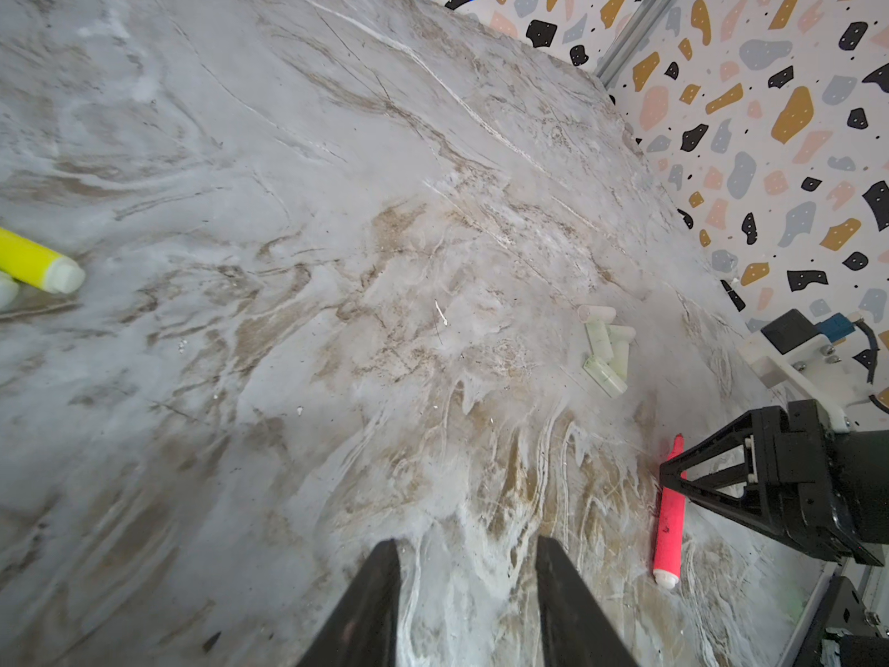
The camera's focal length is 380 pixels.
(1) What's the image-vertical offset of the frosted pen cap @ (64,276) from the gripper's line in the wrist camera? In metres, please. Round it. Tell me briefly.
Solution: Around 0.04m up, I think.
(2) if the hand moves 0.2m straight ahead, does it still fall short of the frosted pen cap @ (64,276)
Return a boolean.
Solution: False
(3) Please say if the frosted pen cap @ (64,276) is on the left or right of the tool. Answer in a sentence.
Solution: I'd say left.
